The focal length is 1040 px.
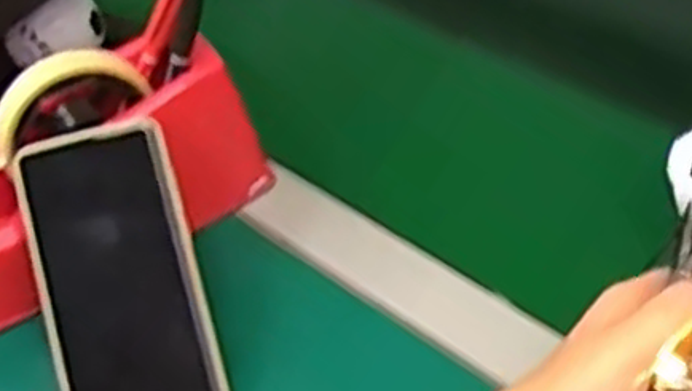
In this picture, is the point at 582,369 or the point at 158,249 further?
the point at 158,249

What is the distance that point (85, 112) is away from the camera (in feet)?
1.890

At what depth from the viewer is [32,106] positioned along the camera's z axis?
550 mm

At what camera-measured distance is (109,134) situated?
0.538 metres

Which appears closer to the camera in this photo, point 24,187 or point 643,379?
point 643,379

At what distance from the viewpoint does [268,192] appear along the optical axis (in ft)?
2.067

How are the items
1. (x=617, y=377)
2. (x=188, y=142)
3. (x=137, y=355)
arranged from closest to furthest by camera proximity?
(x=617, y=377) → (x=137, y=355) → (x=188, y=142)

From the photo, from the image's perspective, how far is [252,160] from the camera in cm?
61.1

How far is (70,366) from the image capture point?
1.702 feet

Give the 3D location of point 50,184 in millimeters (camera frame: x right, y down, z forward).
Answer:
(-150, -6, 537)

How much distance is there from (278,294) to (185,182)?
0.262ft

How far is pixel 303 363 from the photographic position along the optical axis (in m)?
0.558

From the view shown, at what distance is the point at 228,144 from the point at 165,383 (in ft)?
0.478

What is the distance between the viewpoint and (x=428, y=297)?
593 millimetres

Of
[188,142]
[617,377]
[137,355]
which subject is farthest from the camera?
[188,142]

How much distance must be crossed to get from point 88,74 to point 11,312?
13.9 centimetres

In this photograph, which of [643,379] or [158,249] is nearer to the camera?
[643,379]

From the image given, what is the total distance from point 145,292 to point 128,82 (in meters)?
0.122

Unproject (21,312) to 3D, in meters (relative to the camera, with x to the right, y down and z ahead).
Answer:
(-0.179, 0.064, 0.586)

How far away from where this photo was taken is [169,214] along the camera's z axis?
53.0 cm

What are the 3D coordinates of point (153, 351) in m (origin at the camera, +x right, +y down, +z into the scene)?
(-0.093, 0.076, 0.512)

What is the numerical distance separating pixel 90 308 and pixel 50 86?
0.119 meters

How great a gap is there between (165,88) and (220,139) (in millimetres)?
42
